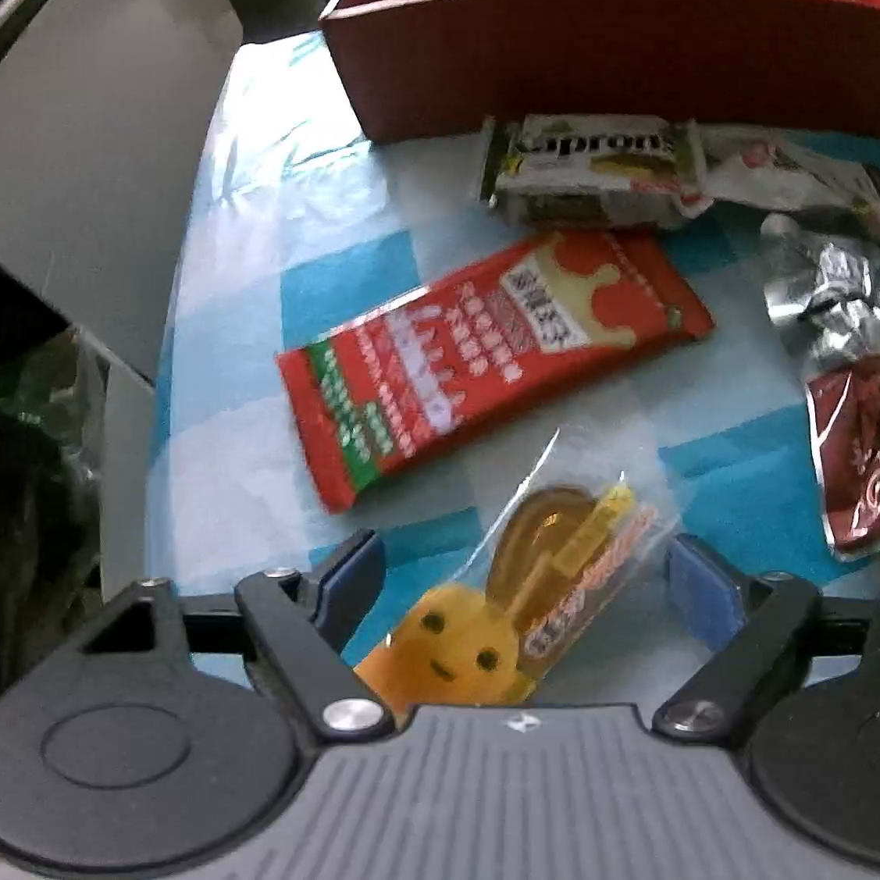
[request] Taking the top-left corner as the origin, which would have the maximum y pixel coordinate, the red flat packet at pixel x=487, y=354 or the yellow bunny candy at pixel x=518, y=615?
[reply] the yellow bunny candy
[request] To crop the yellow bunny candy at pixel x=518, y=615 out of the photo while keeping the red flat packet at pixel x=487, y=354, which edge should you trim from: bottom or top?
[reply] bottom
